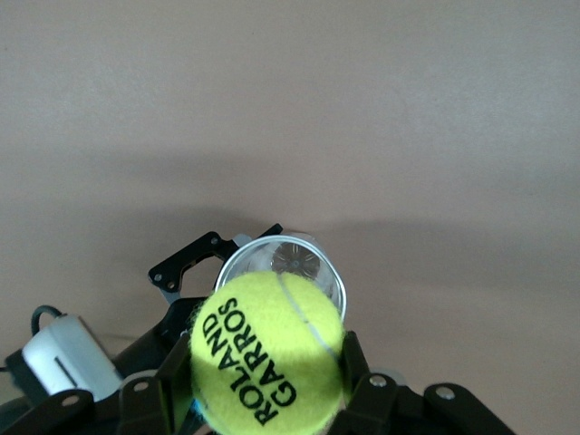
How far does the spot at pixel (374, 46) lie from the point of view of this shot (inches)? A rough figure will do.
~14 in

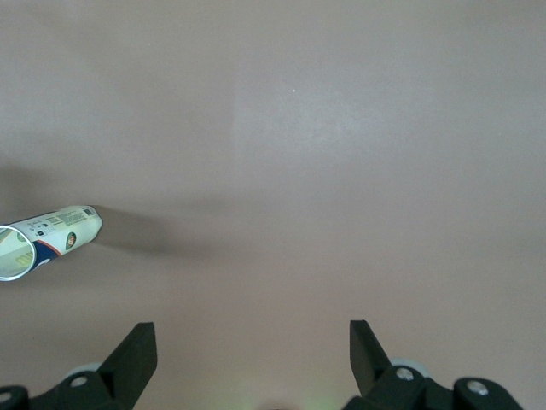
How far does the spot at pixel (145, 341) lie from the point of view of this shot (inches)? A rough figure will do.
~5 in

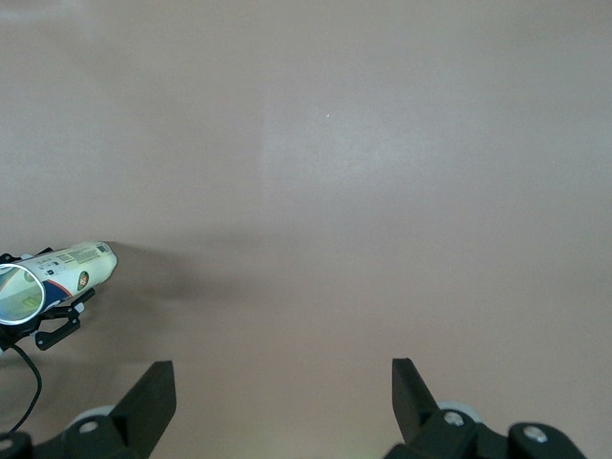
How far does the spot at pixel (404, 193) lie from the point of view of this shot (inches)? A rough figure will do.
~26 in

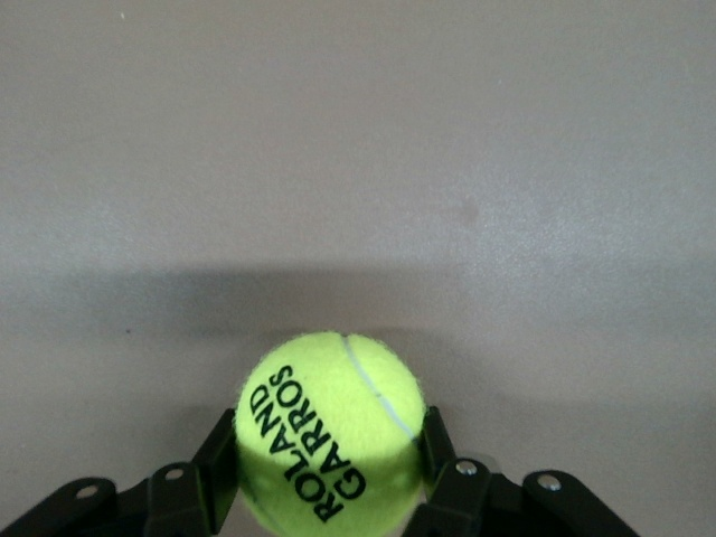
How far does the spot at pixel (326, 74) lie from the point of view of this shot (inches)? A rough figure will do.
~7 in

